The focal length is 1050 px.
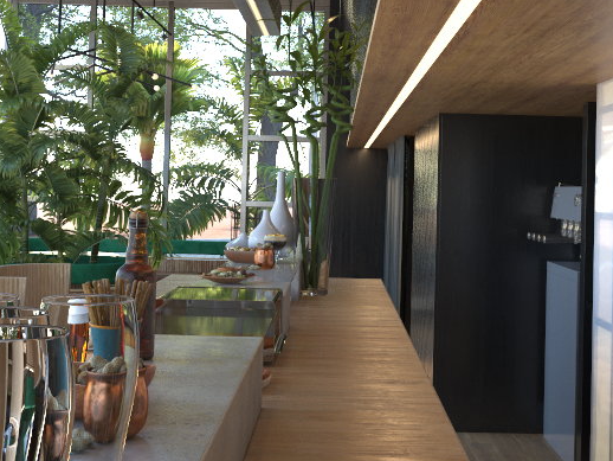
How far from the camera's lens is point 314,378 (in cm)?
267

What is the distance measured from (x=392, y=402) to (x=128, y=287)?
0.83m

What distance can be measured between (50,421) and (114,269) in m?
8.32

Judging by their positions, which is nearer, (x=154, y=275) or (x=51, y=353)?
(x=51, y=353)

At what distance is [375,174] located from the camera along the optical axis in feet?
42.0

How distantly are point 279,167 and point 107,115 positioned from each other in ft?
12.6

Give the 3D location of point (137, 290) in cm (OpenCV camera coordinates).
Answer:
(-28, 10, 181)

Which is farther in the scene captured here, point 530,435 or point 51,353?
point 530,435

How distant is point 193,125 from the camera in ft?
42.9

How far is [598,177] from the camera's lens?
15.2ft

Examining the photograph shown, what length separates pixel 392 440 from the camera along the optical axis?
2.03m

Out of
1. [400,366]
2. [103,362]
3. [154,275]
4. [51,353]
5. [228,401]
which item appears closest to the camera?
[51,353]

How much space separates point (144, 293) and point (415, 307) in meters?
6.51

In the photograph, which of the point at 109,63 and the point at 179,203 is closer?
the point at 109,63

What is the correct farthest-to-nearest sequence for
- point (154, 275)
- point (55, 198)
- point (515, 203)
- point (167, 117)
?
1. point (167, 117)
2. point (55, 198)
3. point (515, 203)
4. point (154, 275)

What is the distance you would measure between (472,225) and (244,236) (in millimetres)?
2370

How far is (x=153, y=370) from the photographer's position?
158 cm

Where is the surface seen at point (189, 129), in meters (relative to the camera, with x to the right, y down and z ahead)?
(-1.44, -1.25, 13.08)

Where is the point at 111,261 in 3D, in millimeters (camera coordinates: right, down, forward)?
(-1791, 275, 9866)

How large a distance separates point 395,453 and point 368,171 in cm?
1094

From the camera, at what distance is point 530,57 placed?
12.5 feet

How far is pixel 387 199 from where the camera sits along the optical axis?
38.5 feet

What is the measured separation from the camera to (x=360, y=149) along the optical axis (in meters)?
12.8
